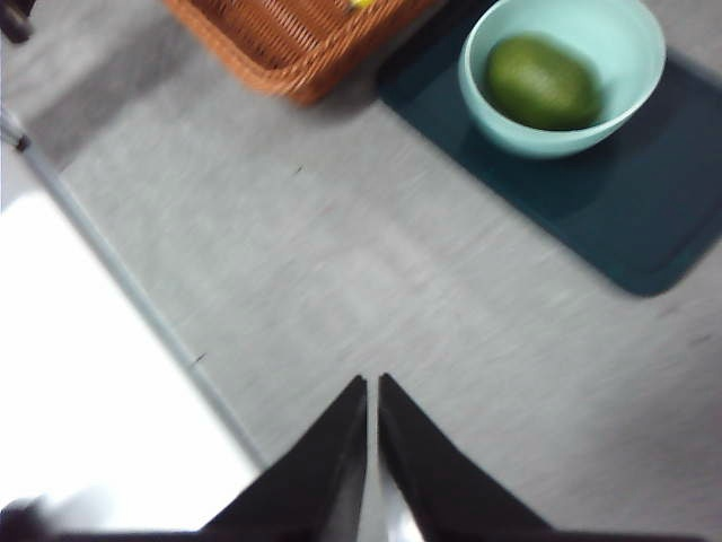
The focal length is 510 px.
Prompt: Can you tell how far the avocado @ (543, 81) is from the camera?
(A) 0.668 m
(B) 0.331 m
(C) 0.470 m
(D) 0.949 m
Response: (B)

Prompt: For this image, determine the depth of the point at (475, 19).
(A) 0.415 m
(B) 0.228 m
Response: (A)

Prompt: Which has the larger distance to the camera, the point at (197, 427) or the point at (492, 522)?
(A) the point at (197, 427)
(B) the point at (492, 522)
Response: (A)

